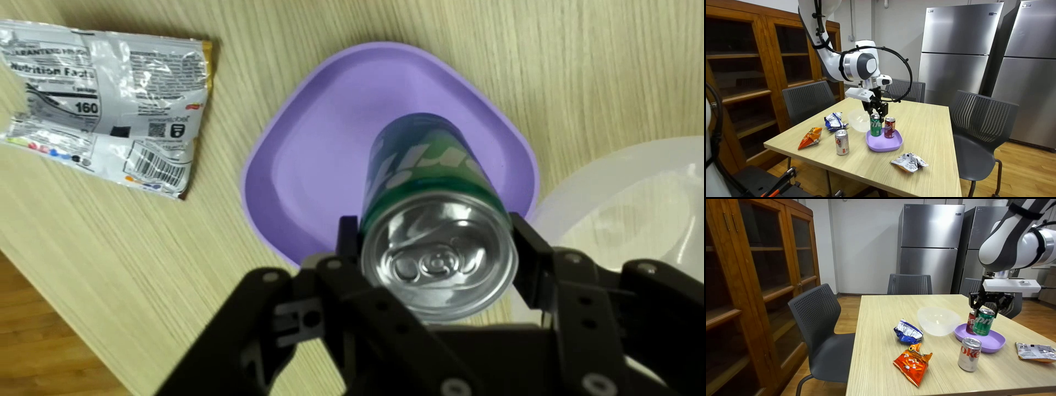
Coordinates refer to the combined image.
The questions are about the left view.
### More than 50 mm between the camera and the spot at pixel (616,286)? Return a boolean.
True

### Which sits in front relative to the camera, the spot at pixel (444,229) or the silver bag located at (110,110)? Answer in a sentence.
Pretty sure it's the spot at pixel (444,229).

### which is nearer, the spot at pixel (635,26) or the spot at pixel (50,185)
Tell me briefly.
Should be the spot at pixel (635,26).

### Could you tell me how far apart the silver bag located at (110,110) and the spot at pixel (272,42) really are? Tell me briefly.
Close to 116 mm.

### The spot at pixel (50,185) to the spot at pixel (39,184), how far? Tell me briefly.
Best guess: 8 mm.

